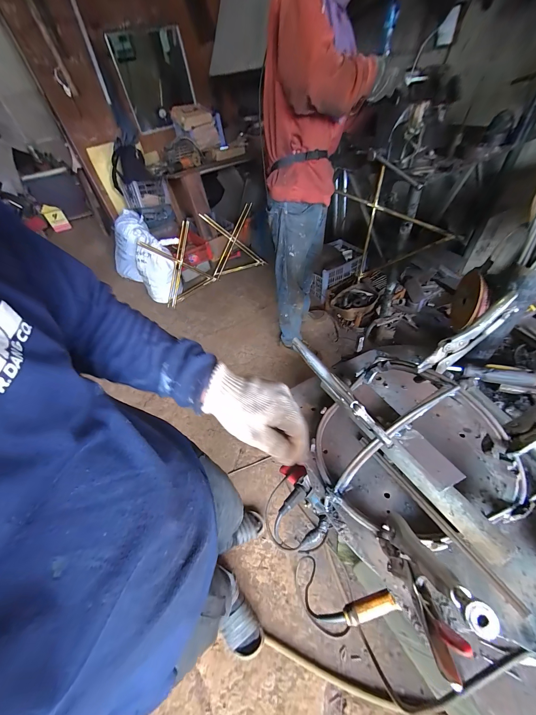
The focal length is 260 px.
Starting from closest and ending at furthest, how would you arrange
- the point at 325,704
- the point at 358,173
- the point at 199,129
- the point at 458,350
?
the point at 458,350
the point at 325,704
the point at 358,173
the point at 199,129

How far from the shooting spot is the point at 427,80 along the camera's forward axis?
2.884 feet

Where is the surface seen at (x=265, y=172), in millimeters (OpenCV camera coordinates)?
(-9, -733, 1028)

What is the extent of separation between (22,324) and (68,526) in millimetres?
144

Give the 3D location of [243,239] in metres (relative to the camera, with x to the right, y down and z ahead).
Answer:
(-0.221, -1.059, 2.318)

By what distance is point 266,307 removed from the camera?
190.6cm

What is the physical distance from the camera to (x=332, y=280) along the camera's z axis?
1848 millimetres

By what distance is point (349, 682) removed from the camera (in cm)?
76.1

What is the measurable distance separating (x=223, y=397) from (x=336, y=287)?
172.0 centimetres

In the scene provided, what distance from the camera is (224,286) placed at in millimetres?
2203

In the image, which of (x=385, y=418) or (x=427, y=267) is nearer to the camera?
(x=385, y=418)

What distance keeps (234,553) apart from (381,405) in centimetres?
100.5

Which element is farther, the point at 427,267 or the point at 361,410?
the point at 427,267

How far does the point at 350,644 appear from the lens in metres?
0.822

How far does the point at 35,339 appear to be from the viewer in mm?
180

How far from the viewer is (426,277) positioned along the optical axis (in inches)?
67.86

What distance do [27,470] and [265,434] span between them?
0.206 metres

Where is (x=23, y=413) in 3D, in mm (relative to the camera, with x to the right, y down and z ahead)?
(-152, 35, 161)

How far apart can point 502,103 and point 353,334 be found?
4.333ft

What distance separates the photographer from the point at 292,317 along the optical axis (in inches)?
54.11

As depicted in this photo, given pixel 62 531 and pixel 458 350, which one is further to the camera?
pixel 458 350

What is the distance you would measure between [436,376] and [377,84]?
1096 mm

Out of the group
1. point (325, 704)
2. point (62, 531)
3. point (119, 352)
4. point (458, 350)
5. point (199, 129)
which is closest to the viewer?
point (62, 531)
